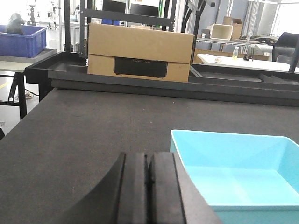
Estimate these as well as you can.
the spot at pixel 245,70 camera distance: 62.3 inches.
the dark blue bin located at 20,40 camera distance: 53.8 inches.
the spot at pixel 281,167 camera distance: 23.2 inches.
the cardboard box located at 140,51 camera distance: 40.3 inches.
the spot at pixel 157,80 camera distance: 41.2 inches.
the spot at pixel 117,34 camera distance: 39.8 inches.
